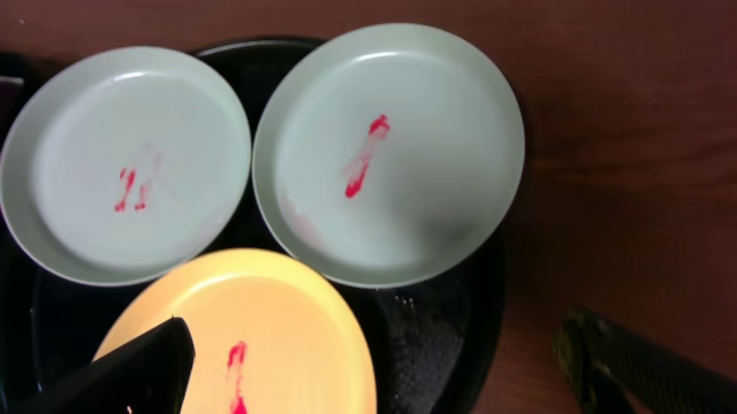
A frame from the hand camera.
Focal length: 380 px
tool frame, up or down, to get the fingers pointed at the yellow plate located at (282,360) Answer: down
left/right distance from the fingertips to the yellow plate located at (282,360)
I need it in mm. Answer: left by 52 mm
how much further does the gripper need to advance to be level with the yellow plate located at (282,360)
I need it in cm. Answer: approx. 9.7 cm
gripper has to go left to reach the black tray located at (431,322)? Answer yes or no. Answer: no
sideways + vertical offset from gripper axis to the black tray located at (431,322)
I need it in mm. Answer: right by 42 mm and down by 97 mm
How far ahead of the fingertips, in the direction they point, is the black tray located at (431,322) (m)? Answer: approx. 0.116 m
